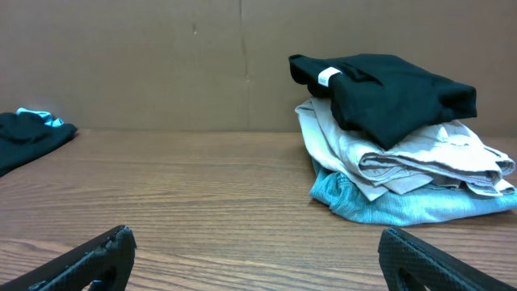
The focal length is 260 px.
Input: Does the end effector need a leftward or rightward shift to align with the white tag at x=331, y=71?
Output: Right
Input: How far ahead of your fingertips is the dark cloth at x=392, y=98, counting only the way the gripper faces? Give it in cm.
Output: Around 26.6 centimetres
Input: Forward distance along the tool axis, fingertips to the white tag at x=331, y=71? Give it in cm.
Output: Around 31.7 centimetres
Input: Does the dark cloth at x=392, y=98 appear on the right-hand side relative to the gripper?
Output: Yes
